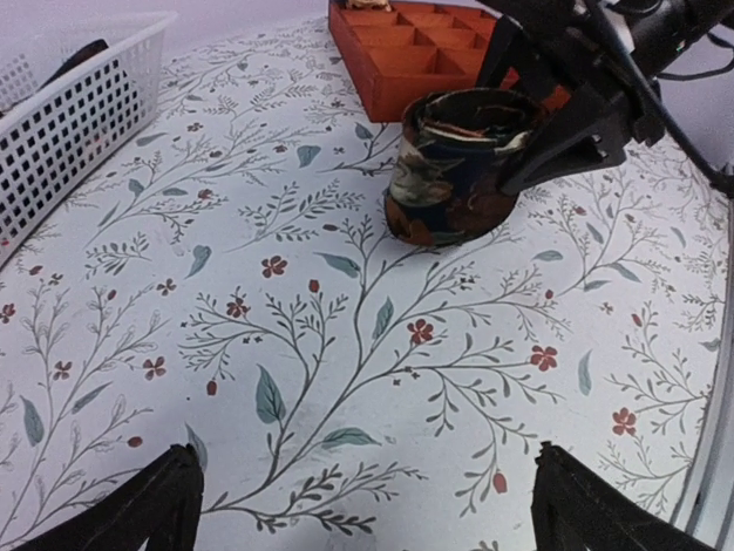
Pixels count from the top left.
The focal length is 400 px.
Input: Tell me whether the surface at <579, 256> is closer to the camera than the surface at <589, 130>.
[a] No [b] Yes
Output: [a]
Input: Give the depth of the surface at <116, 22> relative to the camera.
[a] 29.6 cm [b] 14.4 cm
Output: [a]
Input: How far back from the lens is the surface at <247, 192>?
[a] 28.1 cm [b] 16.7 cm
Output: [a]
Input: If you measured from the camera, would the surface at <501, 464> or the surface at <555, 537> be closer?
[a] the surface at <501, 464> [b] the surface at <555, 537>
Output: [b]
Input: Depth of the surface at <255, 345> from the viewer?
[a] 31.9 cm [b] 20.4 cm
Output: [b]
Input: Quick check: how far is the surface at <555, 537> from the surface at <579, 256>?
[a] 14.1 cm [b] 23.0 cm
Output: [b]
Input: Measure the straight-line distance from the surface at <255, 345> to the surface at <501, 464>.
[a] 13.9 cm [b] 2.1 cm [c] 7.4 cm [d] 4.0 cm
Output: [a]
